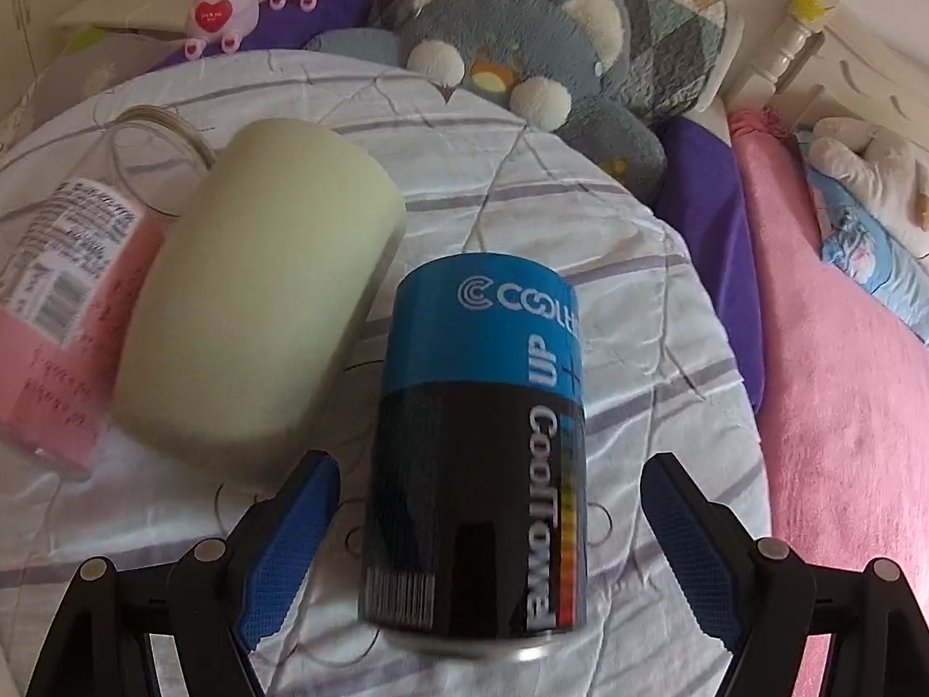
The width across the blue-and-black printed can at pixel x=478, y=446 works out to 5.9 cm.
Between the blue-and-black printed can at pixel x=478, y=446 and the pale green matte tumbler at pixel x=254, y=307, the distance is 6.9 cm.
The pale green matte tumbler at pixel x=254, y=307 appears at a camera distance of 10.9 cm.
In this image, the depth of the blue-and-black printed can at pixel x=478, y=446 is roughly 10.7 cm.
